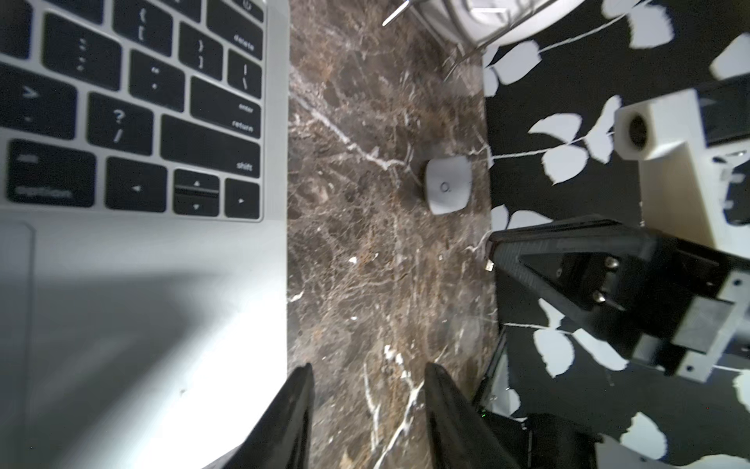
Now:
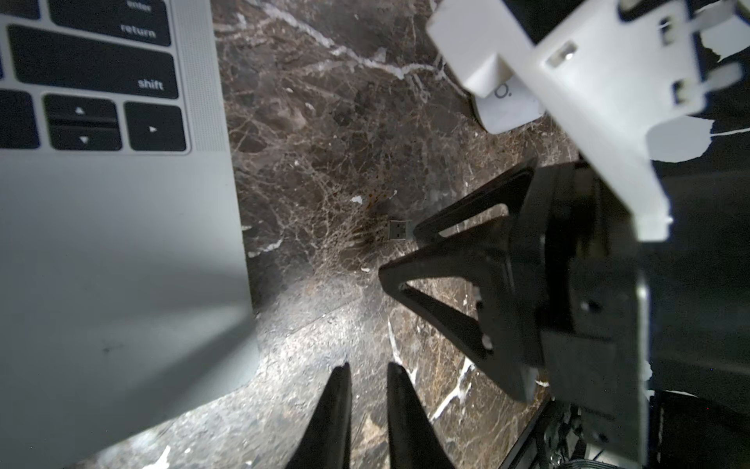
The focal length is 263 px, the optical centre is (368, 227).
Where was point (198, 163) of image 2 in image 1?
[265, 229]
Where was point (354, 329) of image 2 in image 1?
[342, 370]
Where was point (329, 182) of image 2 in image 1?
[337, 245]
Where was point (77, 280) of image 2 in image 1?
[170, 326]
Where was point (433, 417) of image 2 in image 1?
[387, 449]
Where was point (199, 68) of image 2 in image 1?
[275, 156]
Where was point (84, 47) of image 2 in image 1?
[207, 135]
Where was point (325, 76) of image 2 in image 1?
[342, 164]
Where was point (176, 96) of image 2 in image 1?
[258, 176]
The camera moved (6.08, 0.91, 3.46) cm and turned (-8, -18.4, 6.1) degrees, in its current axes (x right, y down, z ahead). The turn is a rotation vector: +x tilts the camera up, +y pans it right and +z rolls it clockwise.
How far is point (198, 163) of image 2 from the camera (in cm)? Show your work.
Match in image 1: (265, 229)
Lens distortion: small
Corrected for the turn = (265, 229) rotated by (8, 18.4, -6.1) degrees = (353, 199)
Shift in x = 353 − 198 = 155 px
Pixels from centre = 353 − 368 = -15 px
Depth = (focal length × move right − pixels from centre × move ahead) ÷ shift = (263 × 6.08 − (-15) × 3.46) ÷ 155 = (1599.04 − (-51.9)) ÷ 155 = 1650.94 ÷ 155 = 10.7 cm
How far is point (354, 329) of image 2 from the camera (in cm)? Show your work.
Match in image 1: (342, 370)
Lens distortion: small, but non-square pixels can throw off triangulation
Depth by eye ≈ 15.9 cm
